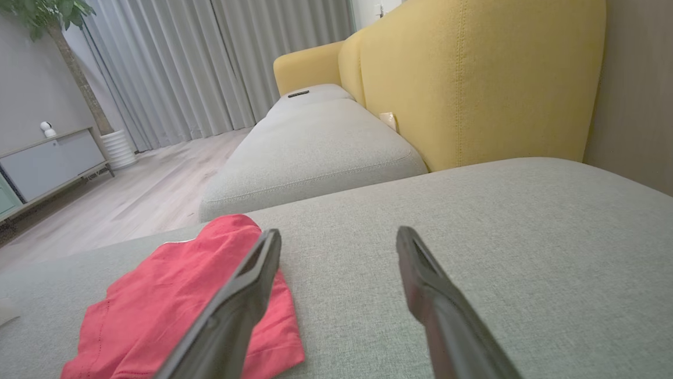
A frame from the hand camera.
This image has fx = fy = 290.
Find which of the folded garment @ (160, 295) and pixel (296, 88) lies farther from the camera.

Pixel (296, 88).

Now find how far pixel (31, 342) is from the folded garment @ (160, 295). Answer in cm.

Roughly 18 cm.

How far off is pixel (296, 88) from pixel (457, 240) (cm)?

Roughly 282 cm.

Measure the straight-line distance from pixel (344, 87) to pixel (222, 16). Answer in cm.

Roughly 190 cm.

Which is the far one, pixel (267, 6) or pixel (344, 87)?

Pixel (267, 6).

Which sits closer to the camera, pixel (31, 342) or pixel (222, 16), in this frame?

Pixel (31, 342).

